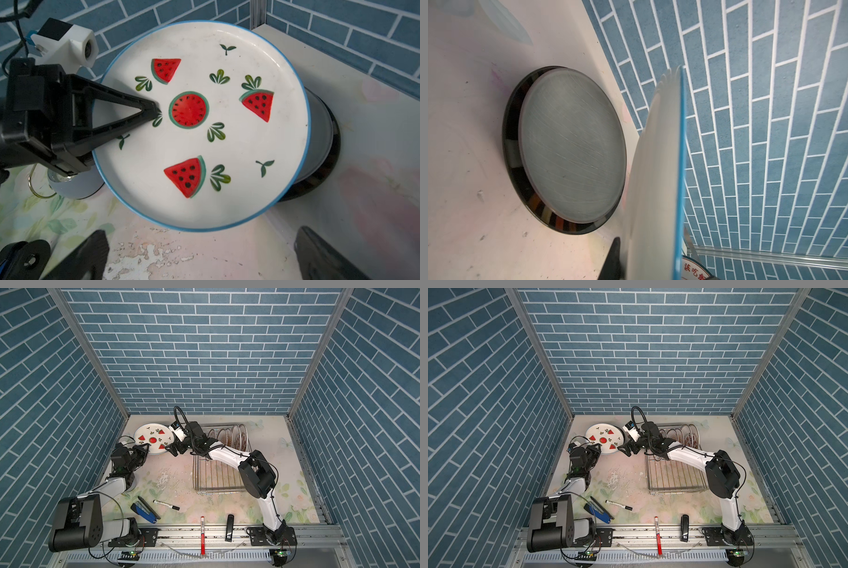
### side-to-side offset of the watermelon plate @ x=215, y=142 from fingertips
Right 0.019 metres

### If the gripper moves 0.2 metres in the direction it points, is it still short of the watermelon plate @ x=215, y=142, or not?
Nope

